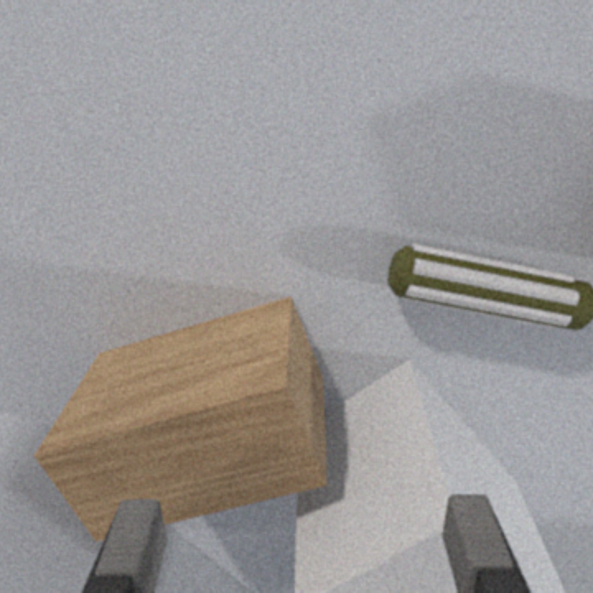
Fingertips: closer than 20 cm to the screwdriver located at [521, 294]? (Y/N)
Y.
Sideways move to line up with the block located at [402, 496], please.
Right: 3.0 cm.
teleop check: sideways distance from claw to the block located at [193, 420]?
Left: 3.2 cm.
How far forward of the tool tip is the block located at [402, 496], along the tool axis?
2.3 cm.
